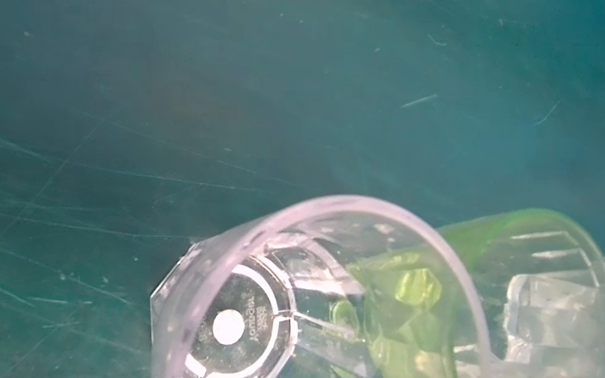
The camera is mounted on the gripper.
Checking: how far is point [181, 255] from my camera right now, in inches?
About 6.2in
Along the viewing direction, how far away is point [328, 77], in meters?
About 0.196m
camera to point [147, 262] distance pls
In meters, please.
About 0.151m
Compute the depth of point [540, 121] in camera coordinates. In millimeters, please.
About 264mm
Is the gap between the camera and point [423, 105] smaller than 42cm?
Yes
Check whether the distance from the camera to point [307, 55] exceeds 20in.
No
